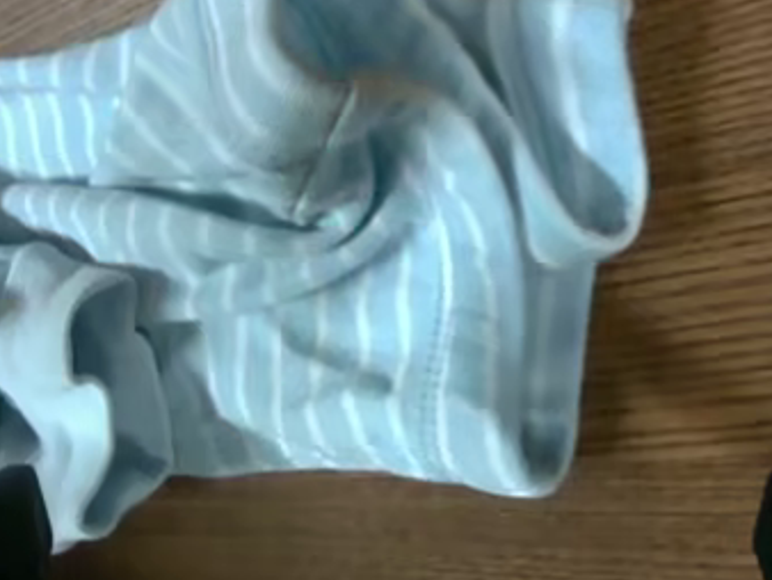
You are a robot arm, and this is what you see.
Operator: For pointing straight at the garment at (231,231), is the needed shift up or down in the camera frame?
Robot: Up.
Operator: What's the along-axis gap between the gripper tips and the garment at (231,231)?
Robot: 59 mm.
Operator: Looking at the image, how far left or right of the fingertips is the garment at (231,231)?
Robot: Left by 37 mm.
